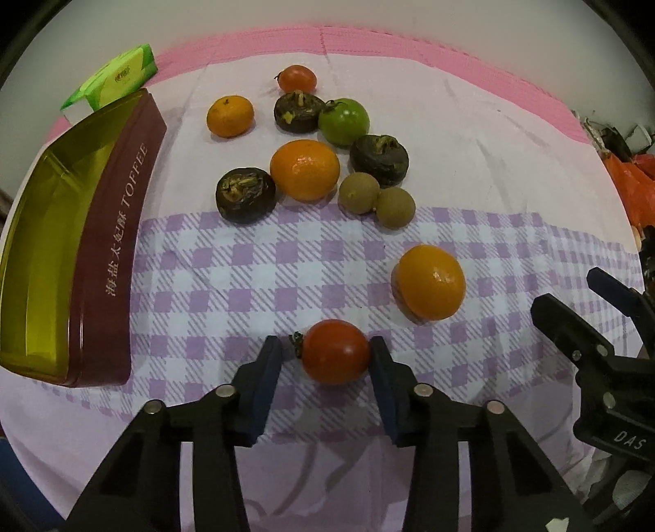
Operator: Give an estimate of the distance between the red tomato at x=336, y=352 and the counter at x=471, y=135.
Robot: 23.4 cm
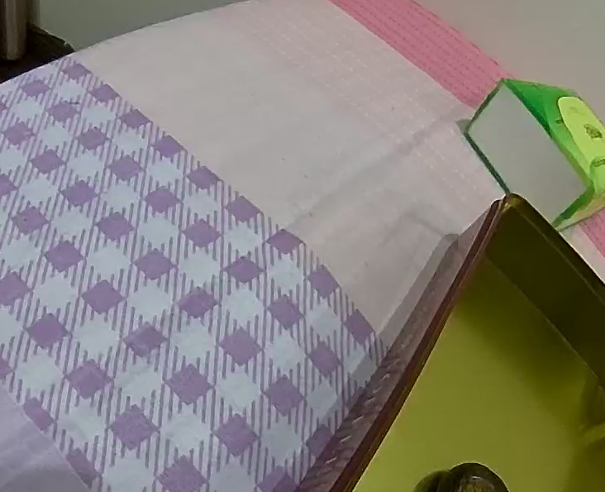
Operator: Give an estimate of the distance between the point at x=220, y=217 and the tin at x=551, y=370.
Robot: 20.4 cm
